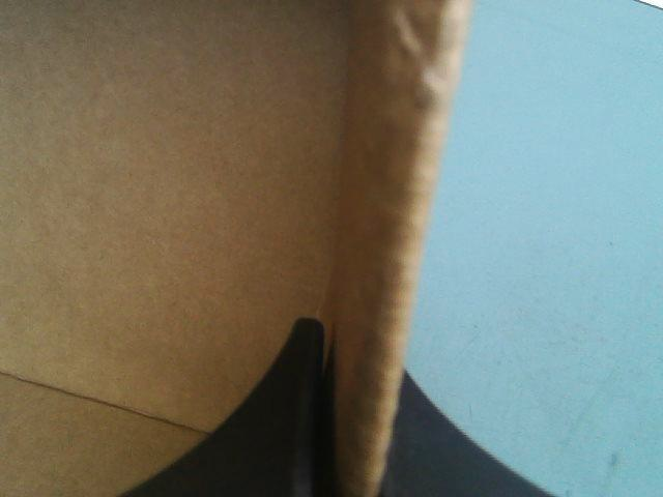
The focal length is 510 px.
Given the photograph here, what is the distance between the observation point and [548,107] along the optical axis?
388 mm

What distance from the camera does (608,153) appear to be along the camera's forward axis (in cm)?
37.8

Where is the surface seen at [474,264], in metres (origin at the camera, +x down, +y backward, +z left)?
(0.028, -0.358, -0.101)

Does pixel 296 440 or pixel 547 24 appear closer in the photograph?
pixel 296 440

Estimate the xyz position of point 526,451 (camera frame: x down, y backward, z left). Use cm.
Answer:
(14.5, -32.9, -12.5)

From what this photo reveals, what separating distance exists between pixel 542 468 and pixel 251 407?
31.1 cm

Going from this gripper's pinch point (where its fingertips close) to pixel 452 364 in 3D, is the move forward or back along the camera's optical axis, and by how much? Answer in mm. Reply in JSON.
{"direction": "forward", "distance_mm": 220}

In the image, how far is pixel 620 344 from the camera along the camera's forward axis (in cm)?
34.4

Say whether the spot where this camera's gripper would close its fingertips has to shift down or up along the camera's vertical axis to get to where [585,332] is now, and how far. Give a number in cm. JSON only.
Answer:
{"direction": "down", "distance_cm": 4.1}

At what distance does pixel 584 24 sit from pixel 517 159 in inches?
5.11

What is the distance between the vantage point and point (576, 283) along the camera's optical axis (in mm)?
355

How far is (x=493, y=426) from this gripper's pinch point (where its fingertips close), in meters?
0.25

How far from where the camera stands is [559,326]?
13.68 inches

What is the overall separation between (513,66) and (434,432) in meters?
0.38

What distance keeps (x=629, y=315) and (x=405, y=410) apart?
1.080 feet

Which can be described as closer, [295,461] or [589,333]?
[295,461]

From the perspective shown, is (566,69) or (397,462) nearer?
(397,462)

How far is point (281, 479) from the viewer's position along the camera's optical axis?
6.1 centimetres

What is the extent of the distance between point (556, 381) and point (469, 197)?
136 mm

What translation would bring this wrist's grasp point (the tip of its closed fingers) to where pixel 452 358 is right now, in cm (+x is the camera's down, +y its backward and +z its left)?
(5.8, -22.1, -8.0)

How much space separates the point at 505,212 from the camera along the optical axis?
36.7 cm

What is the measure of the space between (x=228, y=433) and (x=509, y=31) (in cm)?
40.9

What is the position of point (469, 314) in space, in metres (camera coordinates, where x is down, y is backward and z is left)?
(0.061, -0.350, -0.095)

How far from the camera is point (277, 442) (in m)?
0.07

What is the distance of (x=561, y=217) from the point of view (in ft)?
1.20
